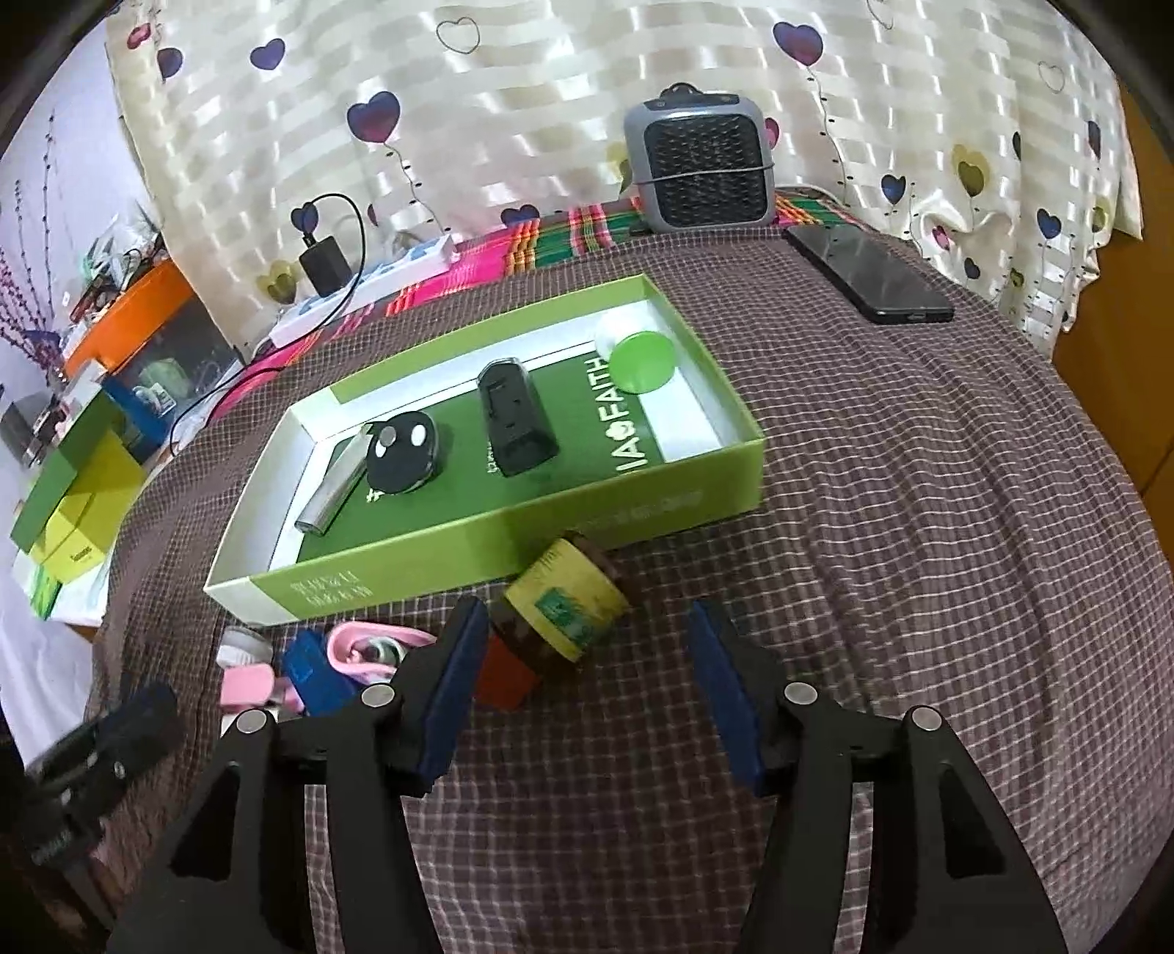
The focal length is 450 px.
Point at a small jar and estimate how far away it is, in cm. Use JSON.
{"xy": [564, 607], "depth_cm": 12.5}
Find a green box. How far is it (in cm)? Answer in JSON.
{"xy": [513, 528], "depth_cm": 14.5}
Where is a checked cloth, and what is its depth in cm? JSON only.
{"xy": [918, 550], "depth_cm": 12.9}
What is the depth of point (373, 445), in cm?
21.1
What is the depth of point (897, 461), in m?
0.15
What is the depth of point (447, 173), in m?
0.41
